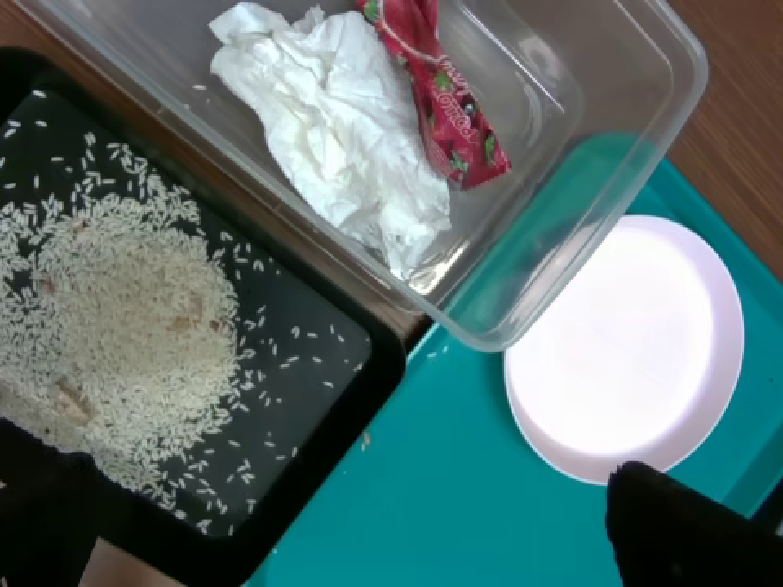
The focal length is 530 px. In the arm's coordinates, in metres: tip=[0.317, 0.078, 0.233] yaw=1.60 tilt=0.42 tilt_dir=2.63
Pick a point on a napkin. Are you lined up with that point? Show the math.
Napkin: pixel (322, 113)
Spot straight below the gripper: (270, 312)
Offset right in the image ≈ 0.027 m
Offset up in the image ≈ 0.113 m
Image right, in the arm's axes = (cos(yaw), sin(yaw)) = (cos(1.60), sin(1.60)) = (-0.029, 1.000)
Image up, in the arm's axes = (-sin(yaw), cos(yaw)) = (-1.000, -0.029)
Move = offset right × image right + offset up × image up = 0.027 × (-0.029, 1.000) + 0.113 × (-1.000, -0.029) = (-0.114, 0.024) m
Goal = tip + move = (0.317, 0.078) + (-0.114, 0.024) = (0.203, 0.102) m
Length of the move = √((-0.114)² + 0.024²) = 0.116 m
Lined up (within 0.02 m)? 0.116 ≥ 0.02, so no
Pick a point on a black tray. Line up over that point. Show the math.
Black tray: pixel (322, 353)
Spot straight below the gripper: (270, 312)
Offset right in the image ≈ 0.032 m
Offset up in the image ≈ -0.027 m
Image right, in the arm's axes = (cos(yaw), sin(yaw)) = (cos(1.60), sin(1.60)) = (-0.029, 1.000)
Image up, in the arm's axes = (-sin(yaw), cos(yaw)) = (-1.000, -0.029)
Move = offset right × image right + offset up × image up = 0.032 × (-0.029, 1.000) + (-0.027) × (-1.000, -0.029) = (0.026, 0.033) m
Goal = tip + move = (0.317, 0.078) + (0.026, 0.033) = (0.343, 0.111) m
Length of the move = √(0.026² + 0.033²) = 0.042 m
Lined up to begin with (within 0.02 m)? 0.042 ≥ 0.02, so no
